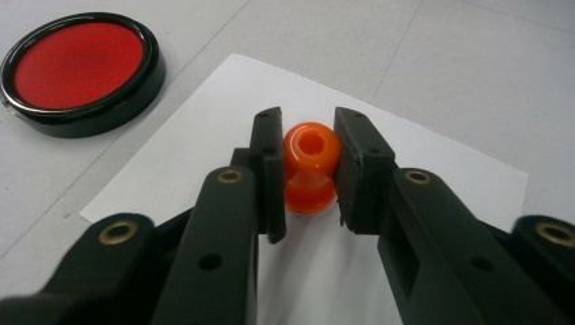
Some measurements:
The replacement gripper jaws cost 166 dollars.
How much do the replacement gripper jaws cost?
166 dollars
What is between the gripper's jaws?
A shiny orange knob-shaped object
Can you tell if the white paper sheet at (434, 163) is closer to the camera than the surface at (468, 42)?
yep
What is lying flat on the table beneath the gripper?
A white sheet of paper
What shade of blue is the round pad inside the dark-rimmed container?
The round pad is red, not blue.
